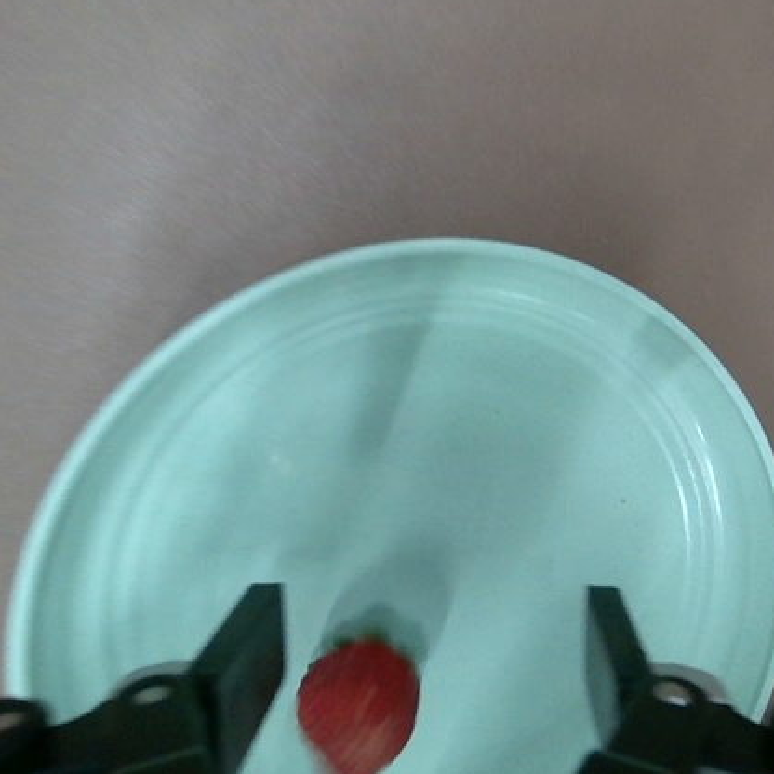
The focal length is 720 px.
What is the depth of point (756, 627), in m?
0.21
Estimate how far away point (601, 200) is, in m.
0.20
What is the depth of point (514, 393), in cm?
19.8
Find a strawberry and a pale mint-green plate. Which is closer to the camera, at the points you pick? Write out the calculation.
Strawberry: pixel (360, 691), depth ≈ 17.3 cm
Pale mint-green plate: pixel (440, 438), depth ≈ 19.5 cm
Comparison: 17.3 < 19.5
Closer to the camera: strawberry
